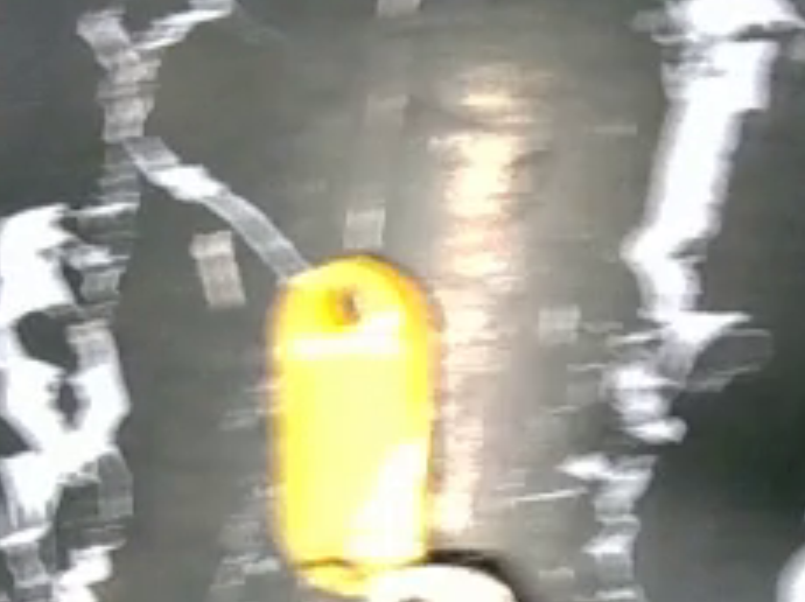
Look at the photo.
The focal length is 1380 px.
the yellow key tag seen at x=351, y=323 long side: 49 mm.
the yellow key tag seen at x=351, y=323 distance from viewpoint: 192 mm.
